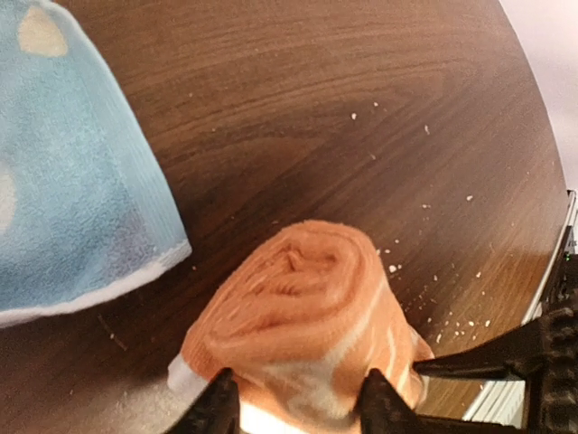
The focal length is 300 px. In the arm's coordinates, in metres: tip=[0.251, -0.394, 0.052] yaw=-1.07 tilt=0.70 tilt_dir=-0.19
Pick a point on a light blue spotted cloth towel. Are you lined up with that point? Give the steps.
Light blue spotted cloth towel: pixel (91, 226)
Spot straight below the gripper: (299, 383)
Gap right in the image ≈ -0.071 m
Gap up in the image ≈ 0.052 m
Image right, in the arm's axes = (cos(yaw), sin(yaw)) = (cos(-1.07), sin(-1.07)) = (0.480, -0.877)
Image up, in the arm's axes = (-sin(yaw), cos(yaw)) = (0.877, 0.480)
Move = gap right · image right + gap up · image up = -0.071 · (0.480, -0.877) + 0.052 · (0.877, 0.480) = (0.012, 0.087) m
New position = tip + move = (0.251, -0.394) + (0.012, 0.087) = (0.263, -0.307) m
Length of the move = √(0.012² + 0.087²) = 0.088 m
Lined up (within 0.02 m)? 0.088 ≥ 0.02, so no
